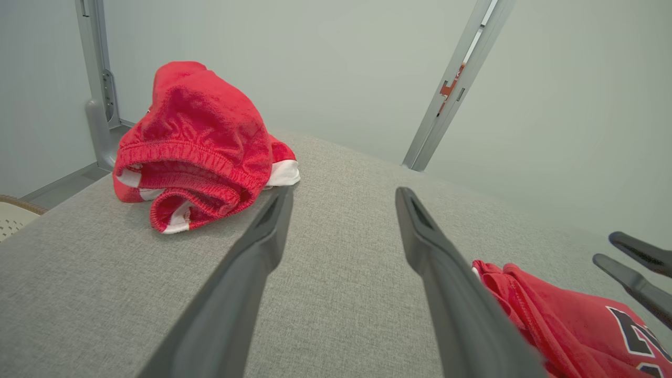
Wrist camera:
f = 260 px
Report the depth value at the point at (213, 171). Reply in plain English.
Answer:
The scene depth at the point at (213, 171) is 0.22 meters.
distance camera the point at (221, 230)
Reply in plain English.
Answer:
The distance from the camera to the point at (221, 230) is 0.24 meters.
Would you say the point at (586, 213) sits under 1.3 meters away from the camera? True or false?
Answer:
True.
